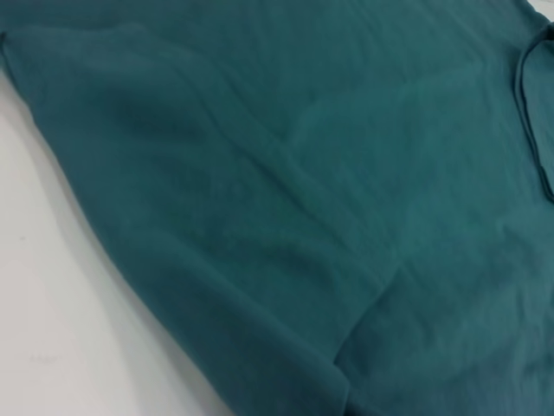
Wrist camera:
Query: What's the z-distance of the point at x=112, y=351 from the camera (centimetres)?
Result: 20 cm.
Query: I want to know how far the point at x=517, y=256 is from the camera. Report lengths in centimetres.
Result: 33 cm.
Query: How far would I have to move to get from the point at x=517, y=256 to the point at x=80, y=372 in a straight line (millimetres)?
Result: 259 mm.
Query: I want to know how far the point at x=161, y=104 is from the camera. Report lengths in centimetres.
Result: 26 cm.
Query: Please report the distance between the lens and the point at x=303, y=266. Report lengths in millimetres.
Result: 250 mm.
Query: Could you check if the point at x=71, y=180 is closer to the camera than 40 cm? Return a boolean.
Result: True
